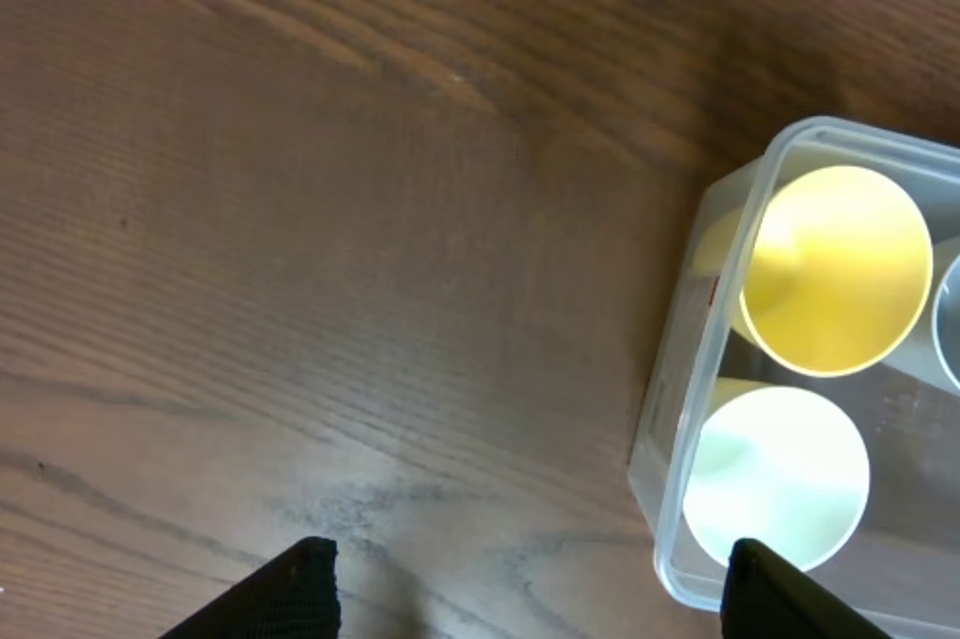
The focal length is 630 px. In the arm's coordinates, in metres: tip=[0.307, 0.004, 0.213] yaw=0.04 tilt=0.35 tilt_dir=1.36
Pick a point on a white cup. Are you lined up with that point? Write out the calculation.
White cup: pixel (777, 492)
Going straight down, the gripper lands at: (480, 363)
Error right in the picture ≈ 0.115 m
Error up in the picture ≈ -0.040 m
Picture right, in the arm's axes = (cos(yaw), sin(yaw)) = (cos(0.04), sin(0.04)) = (0.999, 0.040)
Picture up, in the arm's axes = (-sin(yaw), cos(yaw)) = (-0.040, 0.999)
Move = error right · picture right + error up · picture up = 0.115 · (0.999, 0.040) + (-0.040) · (-0.040, 0.999) = (0.116, -0.035) m
Target = tip + move = (0.307, 0.004) + (0.116, -0.035) = (0.423, -0.031) m
Length of the move = √(0.116² + (-0.035)²) = 0.121 m
Lined up (within 0.02 m)? 0.121 ≥ 0.02, so no
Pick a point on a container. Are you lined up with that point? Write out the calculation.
Container: pixel (953, 570)
Going straight down, the gripper lands at: (480, 363)
Error right in the picture ≈ 0.267 m
Error up in the picture ≈ -0.120 m
Picture right, in the arm's axes = (cos(yaw), sin(yaw)) = (cos(0.04), sin(0.04)) = (0.999, 0.040)
Picture up, in the arm's axes = (-sin(yaw), cos(yaw)) = (-0.040, 0.999)
Move = error right · picture right + error up · picture up = 0.267 · (0.999, 0.040) + (-0.120) · (-0.040, 0.999) = (0.272, -0.109) m
Target = tip + move = (0.307, 0.004) + (0.272, -0.109) = (0.579, -0.105) m
Length of the move = √(0.272² + (-0.109)²) = 0.293 m
Lined up (within 0.02 m)? 0.293 ≥ 0.02, so no
